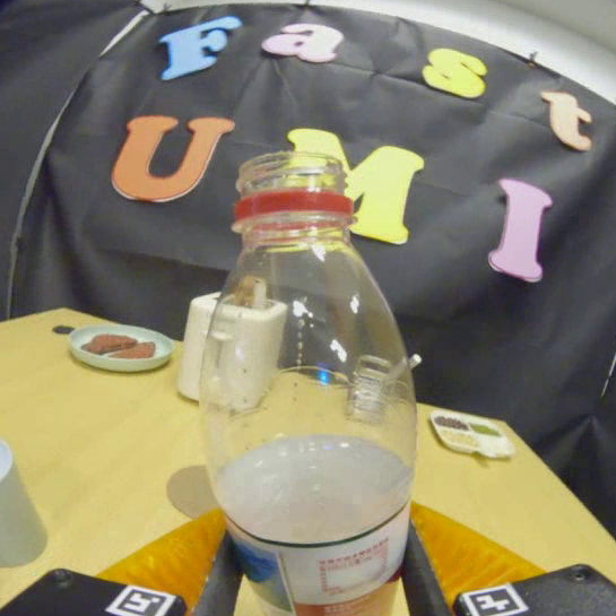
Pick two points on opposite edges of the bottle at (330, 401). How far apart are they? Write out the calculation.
Physical span ~ 5.8 cm
Opposite edges: (201, 416), (413, 392)
Span in the image = sqrt((413 - 201)**2 + (416 - 392)**2) = 213 px
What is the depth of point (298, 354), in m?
0.088
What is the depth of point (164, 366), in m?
0.643
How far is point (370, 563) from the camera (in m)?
0.096
